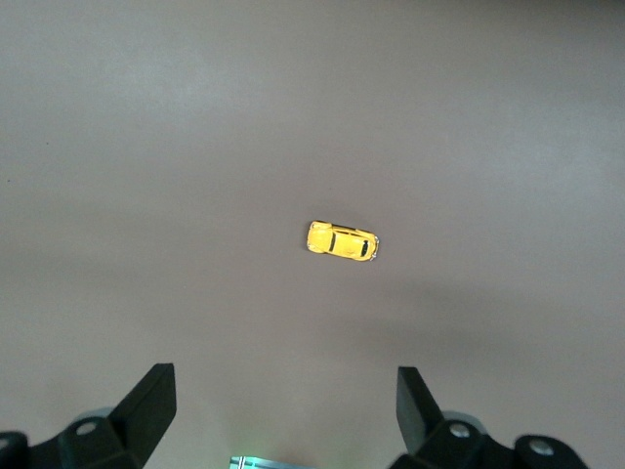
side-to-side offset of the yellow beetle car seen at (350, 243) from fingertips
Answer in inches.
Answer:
right by 3 in
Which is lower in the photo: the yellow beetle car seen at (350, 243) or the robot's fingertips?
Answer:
the robot's fingertips
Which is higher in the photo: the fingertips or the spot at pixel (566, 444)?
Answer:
the fingertips
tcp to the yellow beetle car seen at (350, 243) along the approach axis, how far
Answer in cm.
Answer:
roughly 40 cm
